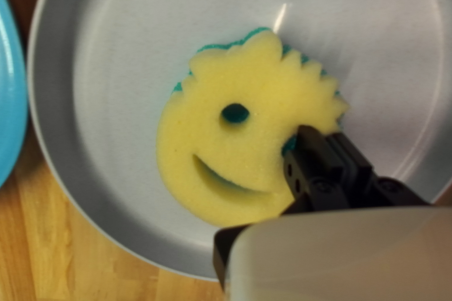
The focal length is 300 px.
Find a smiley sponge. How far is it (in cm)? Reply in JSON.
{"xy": [254, 91], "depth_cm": 14.5}
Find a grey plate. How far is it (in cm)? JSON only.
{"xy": [113, 46], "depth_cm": 16.7}
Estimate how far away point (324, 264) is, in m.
0.066
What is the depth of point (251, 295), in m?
0.063
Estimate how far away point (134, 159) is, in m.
0.201
